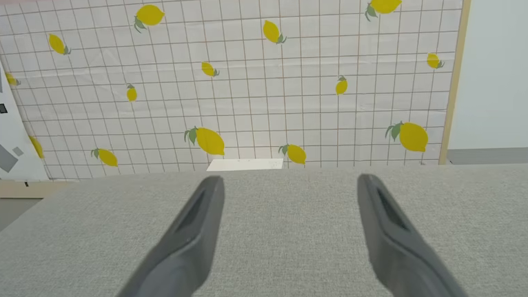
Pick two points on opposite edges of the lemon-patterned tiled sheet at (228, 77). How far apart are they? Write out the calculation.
Physical size ≈ 124.6 cm
Opposite edges: (11, 87), (452, 68)
Size in pixels = √((452 − 11)² + (87 − 68)²) = 441 px
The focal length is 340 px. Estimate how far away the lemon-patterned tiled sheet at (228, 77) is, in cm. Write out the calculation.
Distance = focal length × physical size / size in pixels = 340 × 124.6 / 441 = 96.1 cm
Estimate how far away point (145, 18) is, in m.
0.86
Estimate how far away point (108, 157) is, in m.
1.07
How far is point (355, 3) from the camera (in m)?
0.81
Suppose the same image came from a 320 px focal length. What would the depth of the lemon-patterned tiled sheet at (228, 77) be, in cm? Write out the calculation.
Distance = focal length × physical size / size in pixels = 320 × 124.6 / 441 = 90.4 cm
